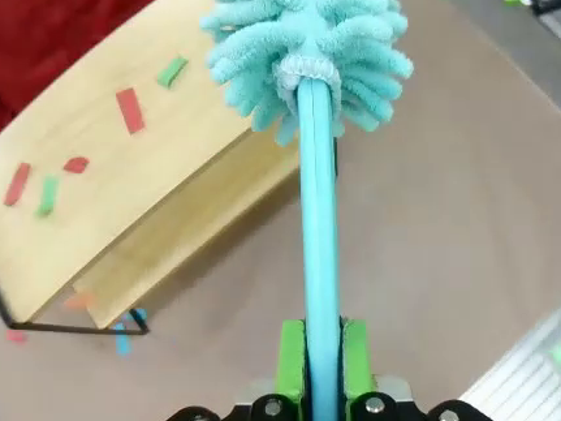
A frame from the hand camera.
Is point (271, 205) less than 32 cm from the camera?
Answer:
no
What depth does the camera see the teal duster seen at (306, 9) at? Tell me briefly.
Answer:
Maybe 12.9 cm.
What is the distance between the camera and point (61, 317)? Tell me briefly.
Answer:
Close to 76.1 cm.
